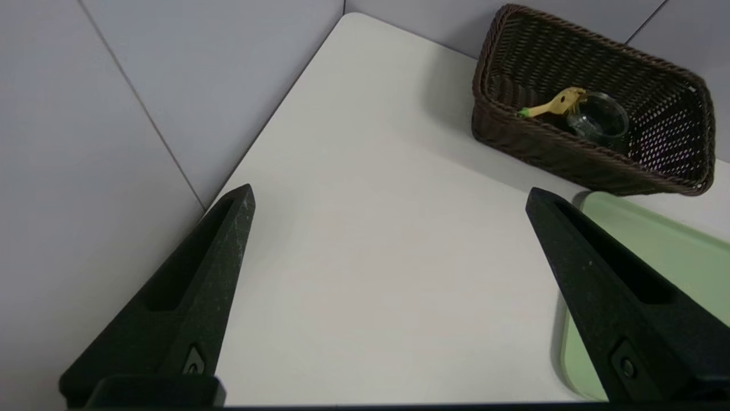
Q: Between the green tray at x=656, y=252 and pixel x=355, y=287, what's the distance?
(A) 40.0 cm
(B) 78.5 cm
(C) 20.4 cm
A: (A) 40.0 cm
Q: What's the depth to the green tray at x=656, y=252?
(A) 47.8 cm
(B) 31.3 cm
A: (A) 47.8 cm
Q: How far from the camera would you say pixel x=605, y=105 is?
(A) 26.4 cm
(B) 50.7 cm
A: (B) 50.7 cm
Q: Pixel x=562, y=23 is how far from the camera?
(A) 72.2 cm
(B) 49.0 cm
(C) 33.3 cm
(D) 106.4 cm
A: (B) 49.0 cm
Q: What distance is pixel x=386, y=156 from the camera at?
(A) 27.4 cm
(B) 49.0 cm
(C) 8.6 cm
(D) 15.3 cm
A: (B) 49.0 cm
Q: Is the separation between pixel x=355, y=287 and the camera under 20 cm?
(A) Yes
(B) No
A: (B) No
